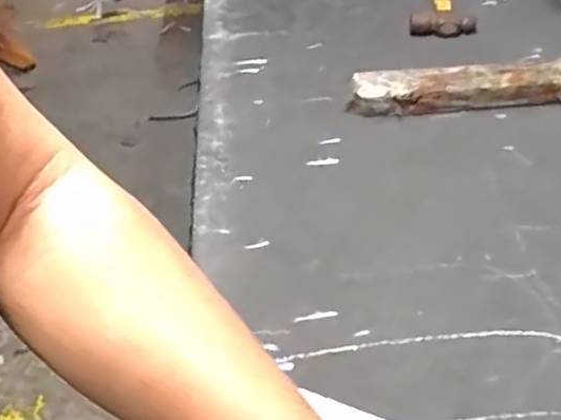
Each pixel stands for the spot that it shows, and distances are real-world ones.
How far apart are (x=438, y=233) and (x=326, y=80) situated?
0.237 m

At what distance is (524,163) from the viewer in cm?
57.8

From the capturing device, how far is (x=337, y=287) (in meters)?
0.485

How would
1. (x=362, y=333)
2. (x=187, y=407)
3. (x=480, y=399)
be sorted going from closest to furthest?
1. (x=187, y=407)
2. (x=480, y=399)
3. (x=362, y=333)

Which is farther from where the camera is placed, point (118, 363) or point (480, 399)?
point (480, 399)

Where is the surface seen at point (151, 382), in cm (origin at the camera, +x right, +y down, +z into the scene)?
(-5.7, 7.6, 28.4)

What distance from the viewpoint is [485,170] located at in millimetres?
575

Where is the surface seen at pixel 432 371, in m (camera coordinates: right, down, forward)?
(0.104, 0.110, 0.428)

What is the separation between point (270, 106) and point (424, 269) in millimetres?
263

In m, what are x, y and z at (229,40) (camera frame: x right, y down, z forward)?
(-0.060, -0.202, 0.762)

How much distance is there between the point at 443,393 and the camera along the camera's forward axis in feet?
1.362

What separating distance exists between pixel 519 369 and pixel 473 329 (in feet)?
0.135

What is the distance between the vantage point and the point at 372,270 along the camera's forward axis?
0.493 m

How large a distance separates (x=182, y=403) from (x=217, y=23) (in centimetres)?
59.5

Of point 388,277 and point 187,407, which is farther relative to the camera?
point 388,277

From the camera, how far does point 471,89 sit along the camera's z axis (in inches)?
24.35

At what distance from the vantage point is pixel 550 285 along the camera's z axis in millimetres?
471

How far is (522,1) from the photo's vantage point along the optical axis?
0.791 meters

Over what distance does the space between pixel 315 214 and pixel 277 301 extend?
0.098 meters

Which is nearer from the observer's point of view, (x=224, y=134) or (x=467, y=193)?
(x=467, y=193)

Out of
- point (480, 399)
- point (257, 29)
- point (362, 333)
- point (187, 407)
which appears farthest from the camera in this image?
point (257, 29)

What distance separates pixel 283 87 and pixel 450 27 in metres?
0.206

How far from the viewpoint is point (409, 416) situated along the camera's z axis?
15.99 inches
